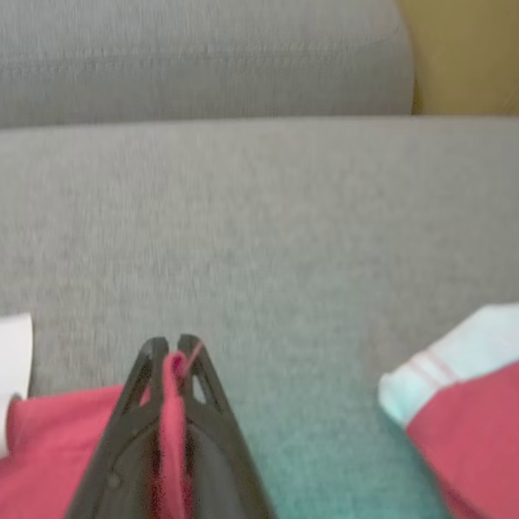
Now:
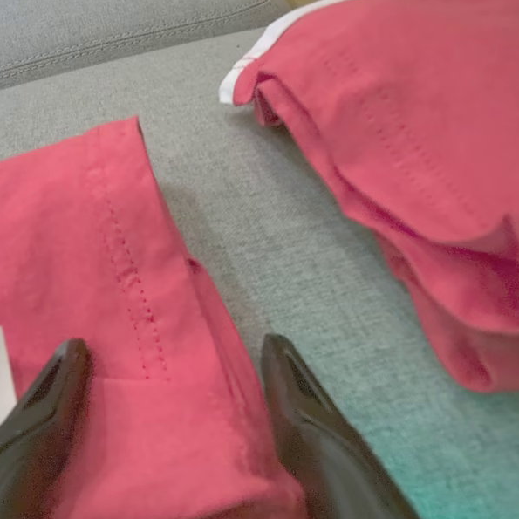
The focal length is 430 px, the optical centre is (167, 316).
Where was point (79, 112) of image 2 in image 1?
[165, 297]
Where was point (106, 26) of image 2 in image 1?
[191, 32]
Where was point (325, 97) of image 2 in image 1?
out of view
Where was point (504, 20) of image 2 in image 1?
out of view
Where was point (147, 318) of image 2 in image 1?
out of view
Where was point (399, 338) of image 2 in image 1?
out of view
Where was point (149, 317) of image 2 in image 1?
out of view
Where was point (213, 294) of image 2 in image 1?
out of view
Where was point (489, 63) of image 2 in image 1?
out of view
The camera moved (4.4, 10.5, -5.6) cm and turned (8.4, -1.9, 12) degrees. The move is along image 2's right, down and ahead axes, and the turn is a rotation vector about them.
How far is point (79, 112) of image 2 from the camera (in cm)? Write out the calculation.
Match in image 1: (165, 297)
Lens distortion: small
Without the rotation = (165, 297) rotated by (-8.4, 1.9, -12) degrees = (182, 359)
Parallax in y = 359 − 112 = 247 px
Pixels from centre = 359 − 316 = 43 px
Depth = (focal length × move down − pixels from centre × move ahead) ÷ parallax = (430 × 10.5 − 43 × (-5.6)) ÷ 247 = (4515 − (-240.8)) ÷ 247 = 4755.8 ÷ 247 = 19.3 cm
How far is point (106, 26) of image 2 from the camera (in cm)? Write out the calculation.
Match in image 1: (191, 32)
Lens distortion: small
Without the rotation = (191, 32) rotated by (-8.4, 1.9, -12) degrees = (154, 114)
Parallax in y = 114 − 26 = 88 px
Pixels from centre = 114 − 316 = -202 px
Depth = (focal length × move down − pixels from centre × move ahead) ÷ parallax = (430 × 10.5 − (-202) × (-5.6)) ÷ 88 = (4515 − 1131.2) ÷ 88 = 3383.8 ÷ 88 = 38.5 cm
